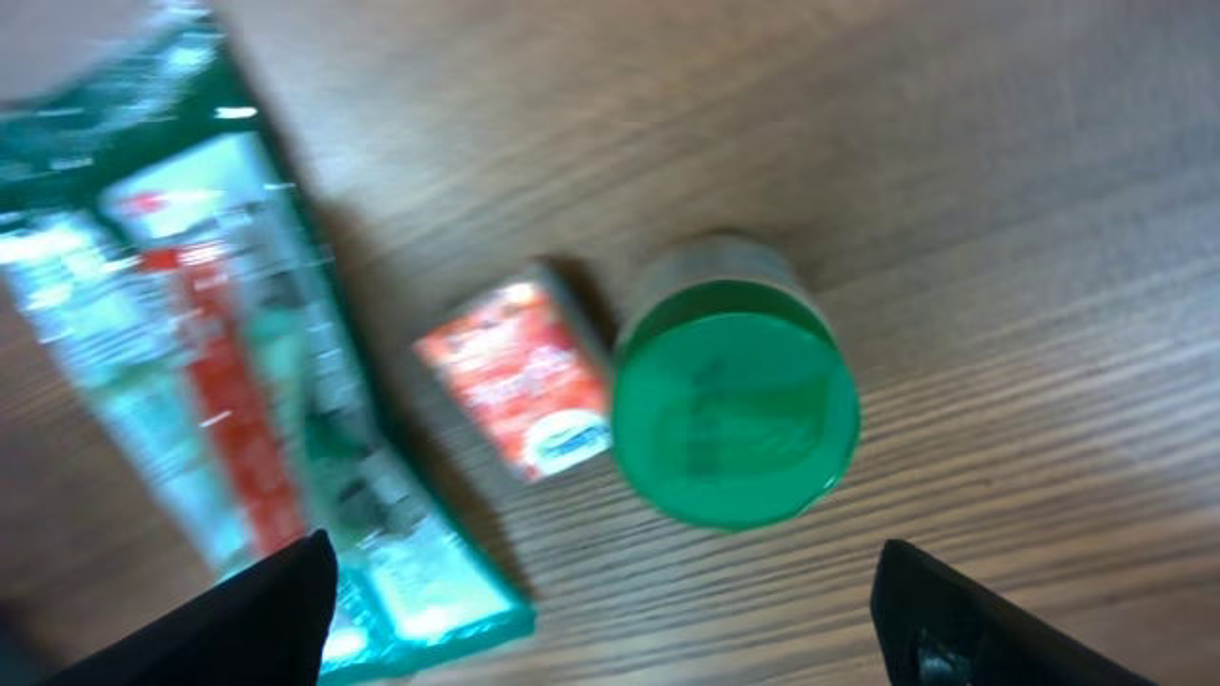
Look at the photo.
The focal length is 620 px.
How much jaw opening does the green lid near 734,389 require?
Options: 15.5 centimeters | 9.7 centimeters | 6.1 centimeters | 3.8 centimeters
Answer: 6.1 centimeters
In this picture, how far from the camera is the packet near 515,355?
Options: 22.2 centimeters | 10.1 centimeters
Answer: 22.2 centimeters
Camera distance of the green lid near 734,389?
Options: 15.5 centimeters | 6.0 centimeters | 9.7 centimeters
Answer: 15.5 centimeters
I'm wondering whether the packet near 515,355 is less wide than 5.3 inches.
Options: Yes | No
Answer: Yes
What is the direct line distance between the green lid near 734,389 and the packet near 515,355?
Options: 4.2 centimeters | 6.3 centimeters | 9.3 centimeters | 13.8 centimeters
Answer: 9.3 centimeters
